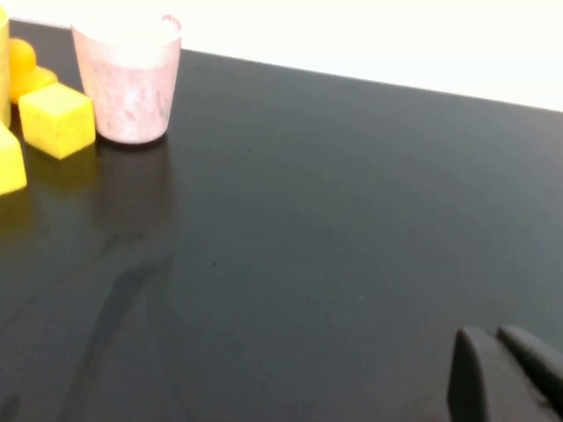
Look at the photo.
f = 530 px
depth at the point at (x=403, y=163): 47.6 cm
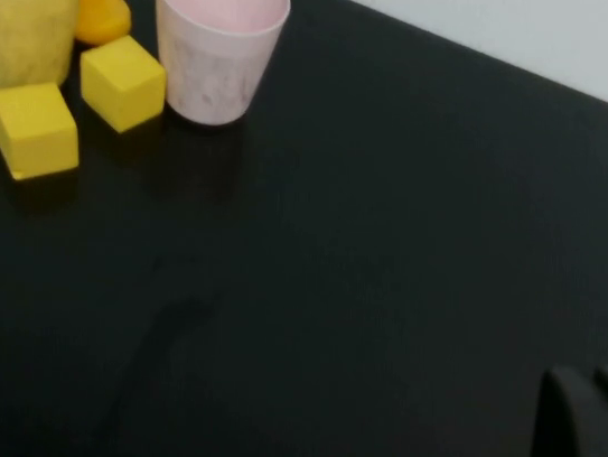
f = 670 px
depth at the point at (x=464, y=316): 42.8 cm
